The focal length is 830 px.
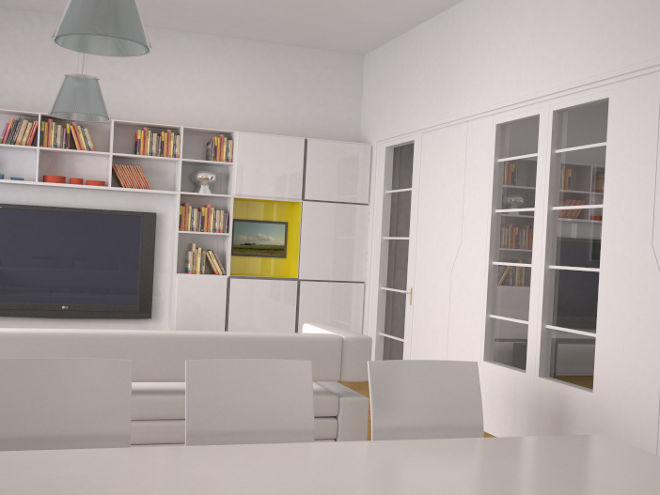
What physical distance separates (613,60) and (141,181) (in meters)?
4.72

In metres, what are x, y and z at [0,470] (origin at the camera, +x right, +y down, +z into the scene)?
(-0.87, 0.59, 2.19)

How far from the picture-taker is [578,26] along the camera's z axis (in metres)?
5.53

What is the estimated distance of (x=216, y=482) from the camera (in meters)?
2.19

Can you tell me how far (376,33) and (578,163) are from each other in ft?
11.2

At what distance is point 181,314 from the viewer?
825cm

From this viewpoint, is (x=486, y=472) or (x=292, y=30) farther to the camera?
(x=292, y=30)

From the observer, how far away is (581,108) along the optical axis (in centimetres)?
553

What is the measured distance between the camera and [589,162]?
5410 mm

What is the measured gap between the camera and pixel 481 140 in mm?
6673

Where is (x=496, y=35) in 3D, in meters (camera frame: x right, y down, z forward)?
(1.30, -1.66, 6.53)

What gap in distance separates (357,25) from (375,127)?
1188mm

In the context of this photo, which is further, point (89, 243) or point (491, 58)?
point (89, 243)

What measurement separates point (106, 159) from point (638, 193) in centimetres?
530

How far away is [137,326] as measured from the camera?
27.6 ft

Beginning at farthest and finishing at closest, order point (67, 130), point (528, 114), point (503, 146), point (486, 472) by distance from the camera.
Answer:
point (67, 130) → point (503, 146) → point (528, 114) → point (486, 472)

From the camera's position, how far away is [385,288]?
8.46 meters

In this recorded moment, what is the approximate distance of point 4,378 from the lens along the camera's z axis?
276 centimetres

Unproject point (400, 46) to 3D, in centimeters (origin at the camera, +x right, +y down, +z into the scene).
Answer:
(70, -200, 833)

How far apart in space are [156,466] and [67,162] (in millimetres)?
6384

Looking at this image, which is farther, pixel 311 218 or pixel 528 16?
pixel 311 218

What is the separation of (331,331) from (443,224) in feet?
8.27

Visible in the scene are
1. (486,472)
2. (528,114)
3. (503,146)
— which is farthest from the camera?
(503,146)
